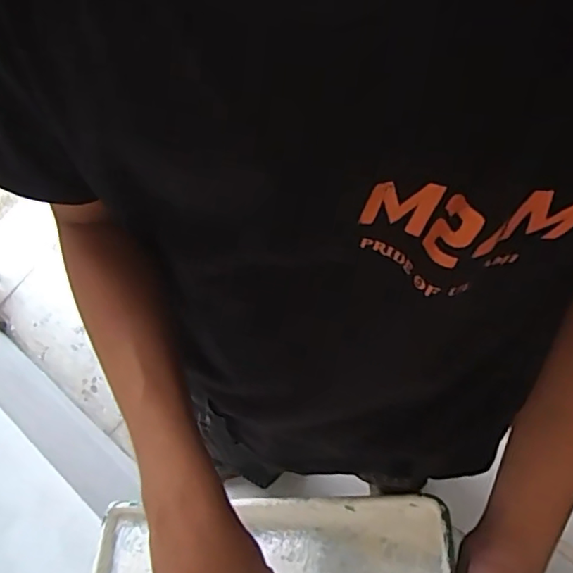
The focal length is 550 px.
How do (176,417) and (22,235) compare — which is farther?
(22,235)

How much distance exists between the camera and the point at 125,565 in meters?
0.547

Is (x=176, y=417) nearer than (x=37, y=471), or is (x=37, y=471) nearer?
(x=176, y=417)

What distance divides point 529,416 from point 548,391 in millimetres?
23

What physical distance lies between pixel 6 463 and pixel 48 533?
0.143 metres

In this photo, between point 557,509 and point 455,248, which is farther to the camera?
point 557,509

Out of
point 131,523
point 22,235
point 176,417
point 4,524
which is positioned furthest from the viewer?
point 22,235

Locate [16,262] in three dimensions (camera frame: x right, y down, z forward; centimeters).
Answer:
(-88.4, -7.7, 167.1)

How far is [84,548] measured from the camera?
76.9 centimetres

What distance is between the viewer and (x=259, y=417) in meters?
0.403

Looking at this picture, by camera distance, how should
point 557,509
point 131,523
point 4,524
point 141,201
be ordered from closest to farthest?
1. point 141,201
2. point 557,509
3. point 131,523
4. point 4,524

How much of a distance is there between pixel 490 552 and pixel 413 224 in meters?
0.288

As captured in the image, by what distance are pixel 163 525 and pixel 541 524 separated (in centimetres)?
26.0

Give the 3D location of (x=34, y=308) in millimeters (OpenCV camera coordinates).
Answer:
(-781, 71, 1583)

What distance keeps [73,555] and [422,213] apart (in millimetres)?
766

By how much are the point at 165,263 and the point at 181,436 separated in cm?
10.5

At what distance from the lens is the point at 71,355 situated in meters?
1.513

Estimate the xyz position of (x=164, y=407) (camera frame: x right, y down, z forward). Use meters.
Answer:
(-0.077, 0.075, 0.330)

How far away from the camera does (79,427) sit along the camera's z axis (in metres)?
1.439

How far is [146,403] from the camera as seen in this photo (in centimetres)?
33.2

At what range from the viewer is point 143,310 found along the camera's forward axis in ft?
1.152

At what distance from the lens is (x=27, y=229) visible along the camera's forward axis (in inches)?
68.32

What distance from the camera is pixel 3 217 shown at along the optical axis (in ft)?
5.824
